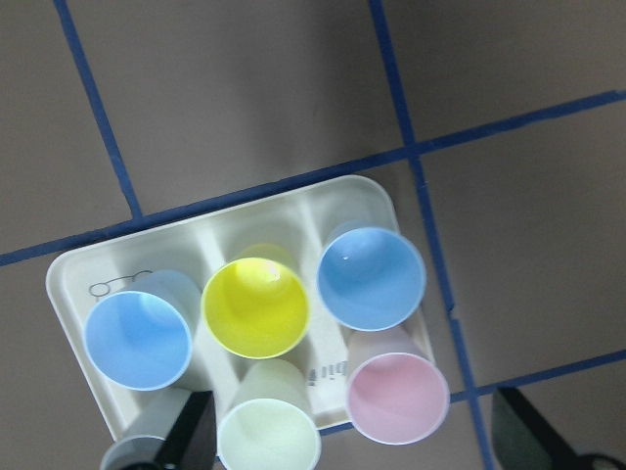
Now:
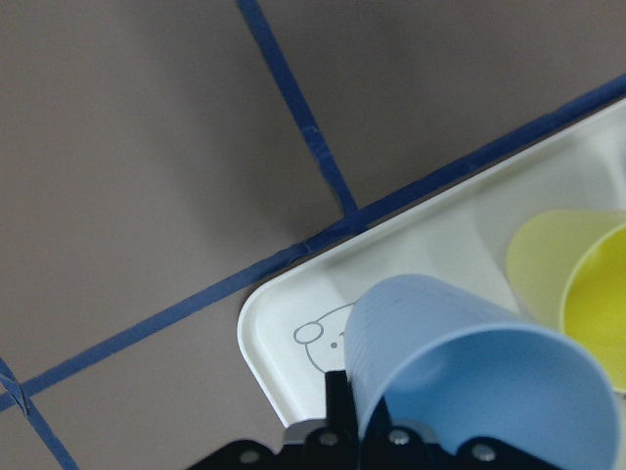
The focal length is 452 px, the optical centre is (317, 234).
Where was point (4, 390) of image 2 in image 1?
out of view
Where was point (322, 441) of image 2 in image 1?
on the gripper
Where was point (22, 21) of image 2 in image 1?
out of view
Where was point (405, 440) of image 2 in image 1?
on the gripper
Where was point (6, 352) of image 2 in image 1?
out of view
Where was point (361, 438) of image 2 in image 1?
on the gripper
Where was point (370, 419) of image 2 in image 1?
on the gripper
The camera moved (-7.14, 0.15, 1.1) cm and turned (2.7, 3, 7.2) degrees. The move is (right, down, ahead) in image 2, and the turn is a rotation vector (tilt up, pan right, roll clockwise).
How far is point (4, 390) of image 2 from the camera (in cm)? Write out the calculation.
In image 1: out of view, so can't triangulate
Depth ≈ 28.8 cm
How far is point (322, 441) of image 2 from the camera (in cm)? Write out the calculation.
In image 1: it moves with the camera, so can't triangulate
Depth ≈ 11.2 cm
